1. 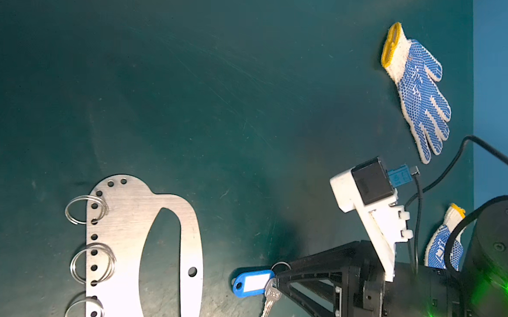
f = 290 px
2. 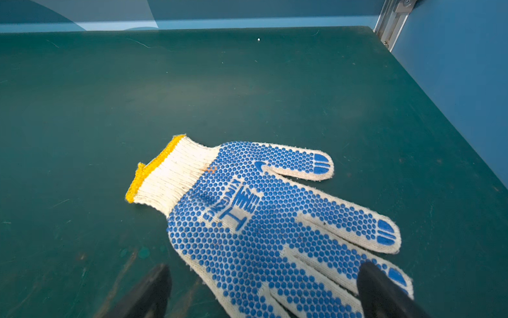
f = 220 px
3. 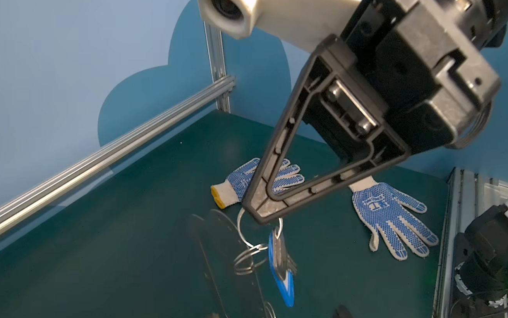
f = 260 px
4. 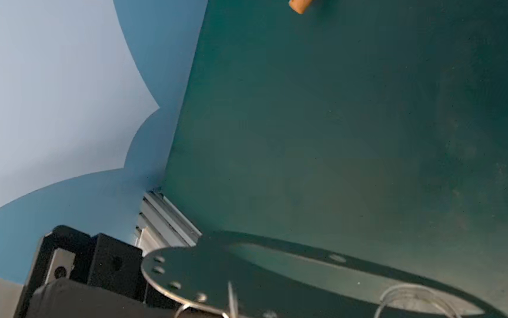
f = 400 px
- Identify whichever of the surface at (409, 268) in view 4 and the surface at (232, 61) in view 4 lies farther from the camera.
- the surface at (232, 61) in view 4
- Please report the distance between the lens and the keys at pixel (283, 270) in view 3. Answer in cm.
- roughly 12.8 centimeters
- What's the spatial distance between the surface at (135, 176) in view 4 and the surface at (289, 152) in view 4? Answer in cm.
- roughly 38.2 centimeters
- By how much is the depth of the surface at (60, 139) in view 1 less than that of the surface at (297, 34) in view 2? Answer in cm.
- 14.7 centimeters
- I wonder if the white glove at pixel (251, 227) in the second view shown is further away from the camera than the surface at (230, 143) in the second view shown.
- no
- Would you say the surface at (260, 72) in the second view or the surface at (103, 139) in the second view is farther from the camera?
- the surface at (260, 72) in the second view
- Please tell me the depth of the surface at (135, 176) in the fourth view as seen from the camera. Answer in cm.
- roughly 77.9 centimeters
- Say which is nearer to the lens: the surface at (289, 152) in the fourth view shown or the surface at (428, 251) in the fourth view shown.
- the surface at (428, 251) in the fourth view shown
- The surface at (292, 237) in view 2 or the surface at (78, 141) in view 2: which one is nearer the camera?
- the surface at (292, 237) in view 2
